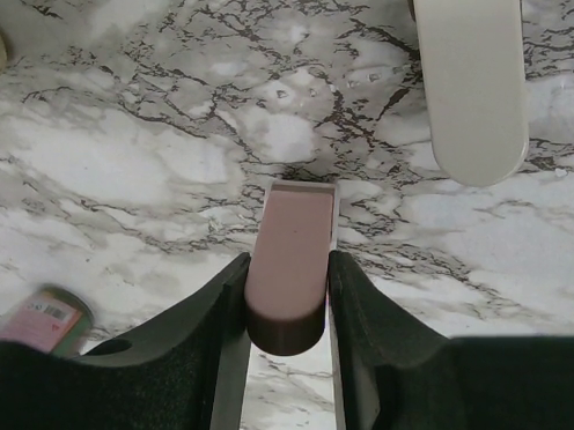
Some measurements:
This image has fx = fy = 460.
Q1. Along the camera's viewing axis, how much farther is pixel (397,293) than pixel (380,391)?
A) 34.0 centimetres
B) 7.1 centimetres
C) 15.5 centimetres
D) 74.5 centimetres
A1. C

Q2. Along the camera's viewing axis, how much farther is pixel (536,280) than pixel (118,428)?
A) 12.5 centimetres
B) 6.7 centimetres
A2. A

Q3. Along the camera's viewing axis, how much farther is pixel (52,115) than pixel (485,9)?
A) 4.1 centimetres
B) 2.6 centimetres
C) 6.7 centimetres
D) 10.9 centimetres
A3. D

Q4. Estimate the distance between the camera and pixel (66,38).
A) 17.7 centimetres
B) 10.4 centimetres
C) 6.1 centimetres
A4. A

